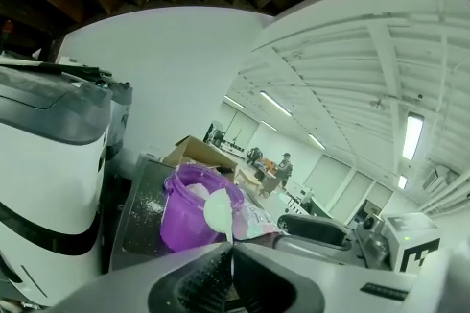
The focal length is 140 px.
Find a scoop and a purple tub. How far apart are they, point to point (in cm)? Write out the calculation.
Scoop: at (218, 207), depth: about 14.3 cm
Purple tub: at (185, 229), depth: about 26.7 cm
Gap across the image: about 10.7 cm
Depth gap = 26.7 - 14.3 = 12.4 cm
Total distance = sqrt(gap across the image^2 + depth gap^2) = sqrt(10.7^2 + 12.4^2) = 16.4 cm
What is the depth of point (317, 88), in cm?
222.3
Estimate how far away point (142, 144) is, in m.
1.473
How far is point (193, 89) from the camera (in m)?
1.406
